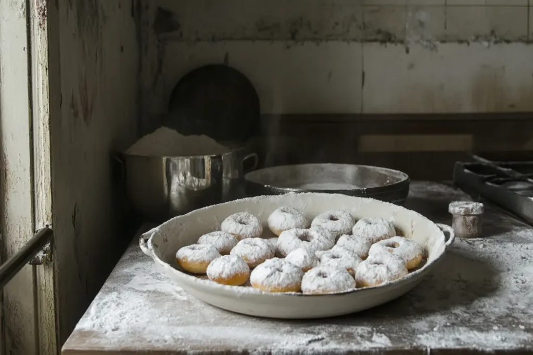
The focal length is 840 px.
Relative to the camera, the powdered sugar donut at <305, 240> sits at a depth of 128 cm.
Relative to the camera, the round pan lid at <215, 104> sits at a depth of 188 cm.
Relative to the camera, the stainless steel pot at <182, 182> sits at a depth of 147 cm.
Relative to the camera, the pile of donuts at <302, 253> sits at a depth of 118 cm.
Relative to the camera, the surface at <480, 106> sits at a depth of 198 cm.
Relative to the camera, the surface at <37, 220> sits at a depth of 120 cm.
